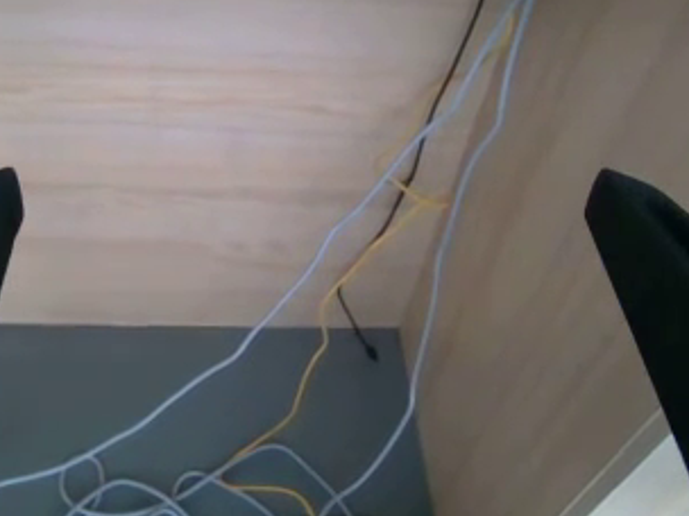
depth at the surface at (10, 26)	810 mm
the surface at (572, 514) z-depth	770 mm
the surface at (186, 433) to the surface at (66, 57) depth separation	289 mm
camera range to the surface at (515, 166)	877 mm
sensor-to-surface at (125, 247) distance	1102 mm
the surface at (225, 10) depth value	829 mm
